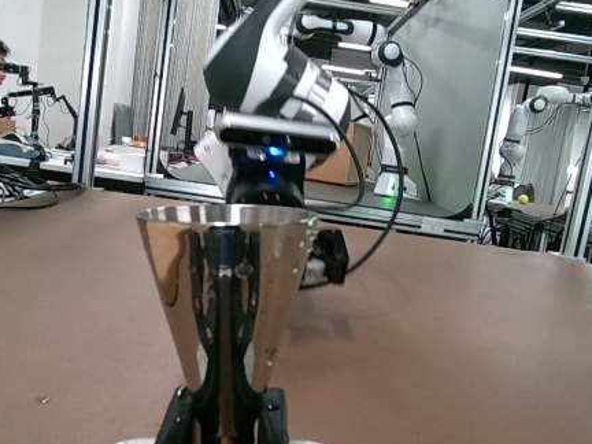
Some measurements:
(1) distance camera the jigger at (x=228, y=281)
Roughly is fine.
Solution: 0.11 meters
(2) What's the camera's distance to the surface at (x=67, y=425)? Roughly is fine.
Solution: 0.28 meters
(3) depth from camera for the surface at (x=413, y=108)
Roughly is fine.
Solution: 2.48 meters
(4) Q: distance between the jigger at (x=228, y=281) and the surface at (x=465, y=187)? Roughly is fine.
Solution: 2.10 meters
(5) distance camera the surface at (x=465, y=187)
Roughly is fine.
Solution: 2.10 meters
(6) Which has the larger depth value, the surface at (x=422, y=319) or the surface at (x=388, y=252)?
Solution: the surface at (x=388, y=252)
(7) Tell me how far into the scene the surface at (x=414, y=356) sits, measured from the camera. Roughly is fine.
Solution: 0.47 meters
